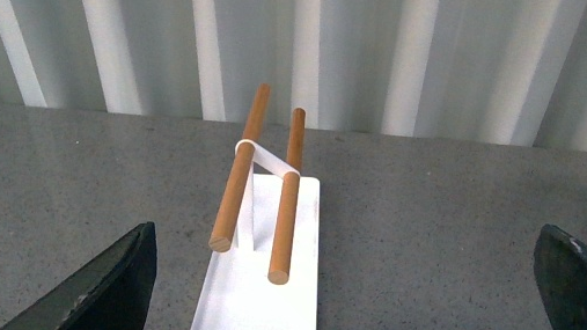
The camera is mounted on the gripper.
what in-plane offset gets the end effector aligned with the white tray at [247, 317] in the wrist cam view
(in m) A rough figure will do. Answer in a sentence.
Correction is 0.06 m left and 0.27 m down.
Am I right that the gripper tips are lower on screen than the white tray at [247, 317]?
No.
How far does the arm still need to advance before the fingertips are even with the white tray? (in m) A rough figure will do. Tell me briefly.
Close to 0.20 m.
